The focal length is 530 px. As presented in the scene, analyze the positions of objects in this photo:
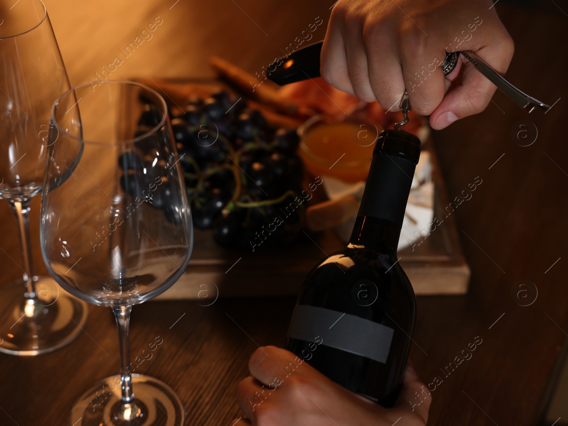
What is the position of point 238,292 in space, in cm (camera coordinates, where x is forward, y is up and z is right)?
(65, -10, -6)

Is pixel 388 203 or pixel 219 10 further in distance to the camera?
pixel 219 10

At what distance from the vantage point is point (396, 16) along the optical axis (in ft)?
1.63

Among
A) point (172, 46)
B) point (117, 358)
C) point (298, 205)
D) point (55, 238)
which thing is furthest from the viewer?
point (172, 46)

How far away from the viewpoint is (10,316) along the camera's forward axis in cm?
63

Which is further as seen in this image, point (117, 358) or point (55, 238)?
point (117, 358)

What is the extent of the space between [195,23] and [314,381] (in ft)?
2.95

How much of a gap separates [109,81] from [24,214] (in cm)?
22

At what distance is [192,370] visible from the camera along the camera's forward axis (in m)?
0.58

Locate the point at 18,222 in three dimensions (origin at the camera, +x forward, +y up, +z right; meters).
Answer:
(0.58, -0.01, -0.29)

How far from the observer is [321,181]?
2.55ft

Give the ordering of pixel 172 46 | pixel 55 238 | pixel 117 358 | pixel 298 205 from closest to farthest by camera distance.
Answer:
1. pixel 55 238
2. pixel 117 358
3. pixel 298 205
4. pixel 172 46

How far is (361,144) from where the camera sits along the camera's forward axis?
83 cm

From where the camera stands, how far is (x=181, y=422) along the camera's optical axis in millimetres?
539

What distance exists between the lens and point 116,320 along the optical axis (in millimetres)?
536

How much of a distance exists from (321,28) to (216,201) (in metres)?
0.59

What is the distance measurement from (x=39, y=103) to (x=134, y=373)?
0.30 meters

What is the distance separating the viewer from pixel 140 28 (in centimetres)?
112

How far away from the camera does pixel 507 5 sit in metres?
1.21

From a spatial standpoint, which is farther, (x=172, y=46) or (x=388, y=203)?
(x=172, y=46)

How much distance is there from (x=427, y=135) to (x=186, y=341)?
48 cm

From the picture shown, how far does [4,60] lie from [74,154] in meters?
0.18

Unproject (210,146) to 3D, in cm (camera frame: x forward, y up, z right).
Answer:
(76, 9, -10)
